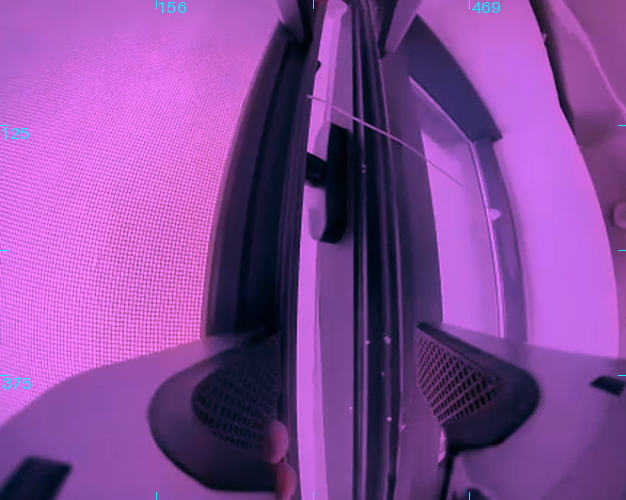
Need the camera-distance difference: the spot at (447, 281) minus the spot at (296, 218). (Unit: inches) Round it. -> 12 in
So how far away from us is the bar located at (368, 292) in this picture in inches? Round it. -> 6 in
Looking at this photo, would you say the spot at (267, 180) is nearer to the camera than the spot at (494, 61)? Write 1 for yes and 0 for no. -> 1
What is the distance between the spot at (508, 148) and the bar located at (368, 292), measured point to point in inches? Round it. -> 34 in
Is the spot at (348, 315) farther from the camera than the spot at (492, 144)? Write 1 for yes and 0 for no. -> 0
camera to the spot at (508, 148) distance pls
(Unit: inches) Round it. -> 22 in
